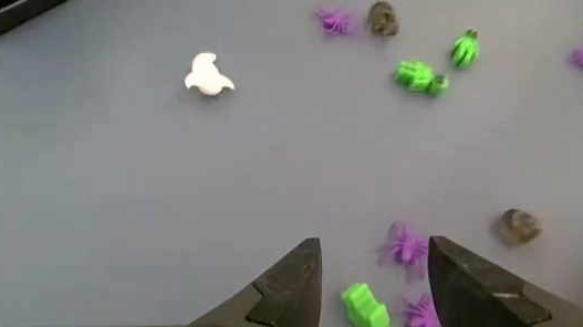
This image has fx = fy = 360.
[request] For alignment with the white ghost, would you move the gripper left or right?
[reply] Left.
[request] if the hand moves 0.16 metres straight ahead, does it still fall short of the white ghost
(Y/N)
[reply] N.
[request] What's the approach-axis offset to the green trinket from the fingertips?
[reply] ~0.034 metres.
